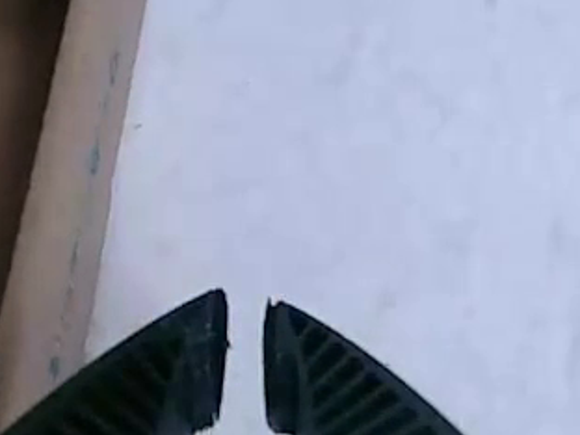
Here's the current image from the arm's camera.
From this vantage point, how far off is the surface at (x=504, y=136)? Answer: That's 23.3 cm.
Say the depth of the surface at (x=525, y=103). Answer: Close to 23.7 cm.
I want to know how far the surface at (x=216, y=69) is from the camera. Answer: Around 24.2 cm.
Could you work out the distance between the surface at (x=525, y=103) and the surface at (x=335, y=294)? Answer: Straight line: 7.9 cm.
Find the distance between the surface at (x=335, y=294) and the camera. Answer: It's 21.3 cm away.
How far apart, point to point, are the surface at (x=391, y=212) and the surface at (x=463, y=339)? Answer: Looks like 3.8 cm.
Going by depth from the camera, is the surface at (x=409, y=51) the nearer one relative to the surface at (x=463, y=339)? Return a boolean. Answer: False
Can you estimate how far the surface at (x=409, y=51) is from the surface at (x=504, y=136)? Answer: Around 3.7 cm, point to point.
